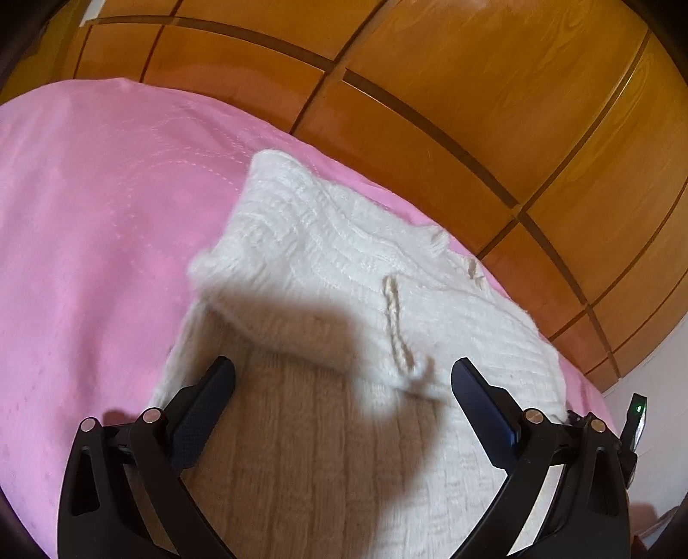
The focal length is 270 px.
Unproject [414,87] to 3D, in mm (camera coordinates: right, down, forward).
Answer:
(100, -289, 293)

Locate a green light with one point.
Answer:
(638,413)

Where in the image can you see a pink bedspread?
[98,241]

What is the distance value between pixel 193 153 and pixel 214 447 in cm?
24.9

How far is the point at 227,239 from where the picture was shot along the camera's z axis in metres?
0.124

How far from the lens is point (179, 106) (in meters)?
0.251

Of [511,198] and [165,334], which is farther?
[511,198]

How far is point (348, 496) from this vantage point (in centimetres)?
9.7

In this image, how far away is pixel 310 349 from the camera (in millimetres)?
135

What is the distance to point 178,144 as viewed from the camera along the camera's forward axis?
0.199 m

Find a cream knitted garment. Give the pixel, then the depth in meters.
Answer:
[326, 267], 0.168 meters

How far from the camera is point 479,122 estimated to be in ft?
0.999

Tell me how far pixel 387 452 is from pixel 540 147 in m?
0.466

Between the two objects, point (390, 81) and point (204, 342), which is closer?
point (204, 342)

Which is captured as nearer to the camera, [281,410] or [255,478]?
[255,478]

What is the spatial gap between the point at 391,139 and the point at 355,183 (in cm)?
9.8

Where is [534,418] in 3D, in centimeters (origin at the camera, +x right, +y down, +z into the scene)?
(6.1, 4.3, 6.1)

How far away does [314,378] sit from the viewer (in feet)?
0.438

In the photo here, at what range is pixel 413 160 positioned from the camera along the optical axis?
1.214ft

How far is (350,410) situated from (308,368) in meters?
0.032
